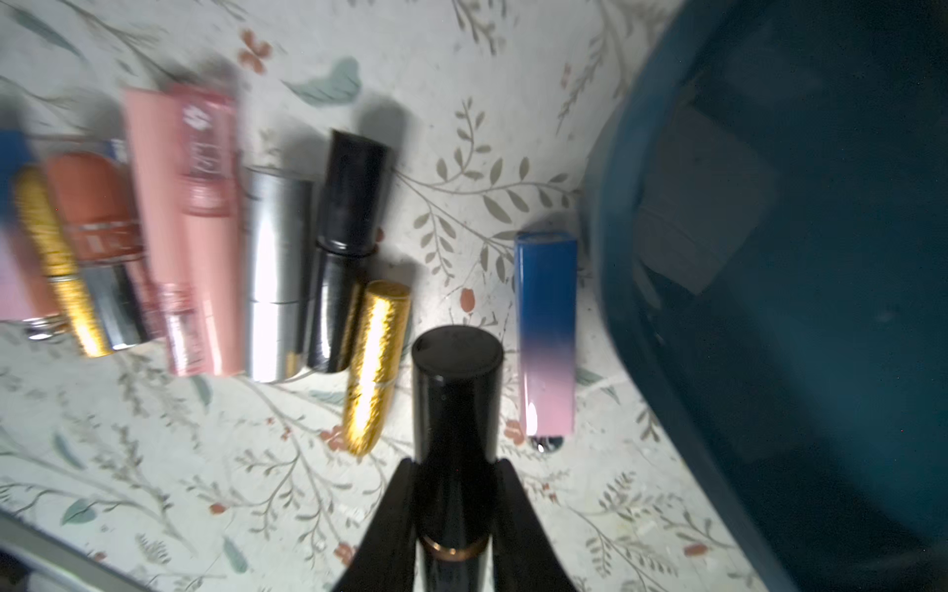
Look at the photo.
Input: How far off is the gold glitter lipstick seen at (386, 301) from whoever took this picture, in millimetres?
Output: About 120 millimetres.
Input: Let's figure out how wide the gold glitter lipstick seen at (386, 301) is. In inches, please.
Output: It's about 0.7 inches across.
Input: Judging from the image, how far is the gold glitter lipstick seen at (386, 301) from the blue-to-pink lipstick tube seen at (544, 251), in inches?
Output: ~2.2 inches
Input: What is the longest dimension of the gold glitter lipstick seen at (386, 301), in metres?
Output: Best guess, 0.072 metres.
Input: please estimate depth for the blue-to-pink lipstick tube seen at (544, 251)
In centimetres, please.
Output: The depth is 10.5 centimetres.
